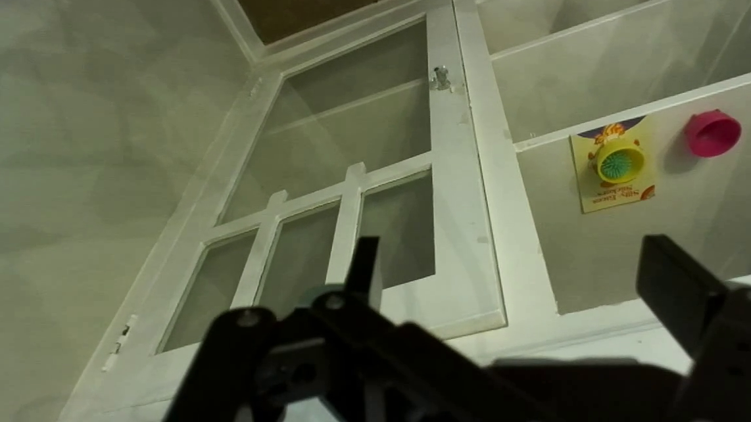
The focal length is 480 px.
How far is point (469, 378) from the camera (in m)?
0.083
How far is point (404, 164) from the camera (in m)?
0.645
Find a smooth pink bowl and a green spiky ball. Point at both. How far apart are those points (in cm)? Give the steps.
Smooth pink bowl: pixel (713, 128), depth ≈ 60.3 cm
Green spiky ball: pixel (617, 164), depth ≈ 62.5 cm
Gap across the image ≈ 12.0 cm
Depth gap = 62.5 - 60.3 = 2.2 cm
Total distance = √(gap across the image² + depth gap²) = √(12.0² + 2.2²) = 12.2 cm
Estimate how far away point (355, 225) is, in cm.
59.7
